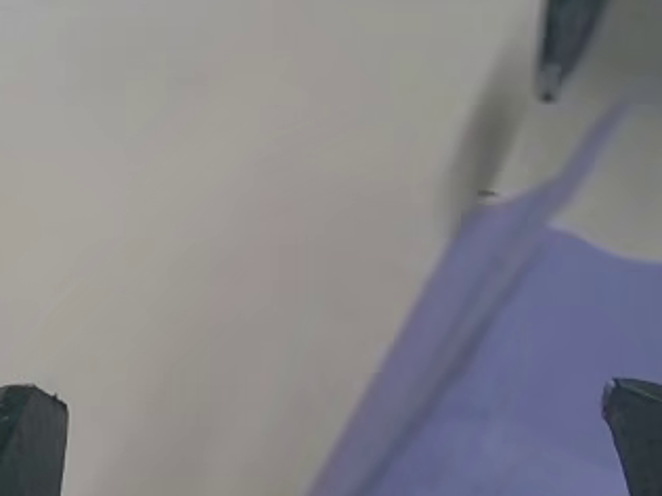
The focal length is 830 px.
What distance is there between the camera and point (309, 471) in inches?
8.06

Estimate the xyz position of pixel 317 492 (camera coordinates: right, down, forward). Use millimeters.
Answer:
(-3, 61, 201)

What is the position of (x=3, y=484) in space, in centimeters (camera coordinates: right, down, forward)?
(-2.9, 2.1, 7.0)

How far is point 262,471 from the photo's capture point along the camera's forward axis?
0.204 m

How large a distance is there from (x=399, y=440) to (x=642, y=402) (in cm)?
12.4

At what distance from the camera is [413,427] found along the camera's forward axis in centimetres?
21.6

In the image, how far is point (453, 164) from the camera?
11.39 inches

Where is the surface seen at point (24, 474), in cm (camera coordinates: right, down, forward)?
(-3.0, 2.2, 7.8)

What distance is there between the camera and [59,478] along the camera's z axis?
0.309ft

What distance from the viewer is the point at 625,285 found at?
0.846ft

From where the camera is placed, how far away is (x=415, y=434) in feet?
0.705

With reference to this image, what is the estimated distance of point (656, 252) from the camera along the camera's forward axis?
0.269 m

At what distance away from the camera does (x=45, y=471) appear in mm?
87
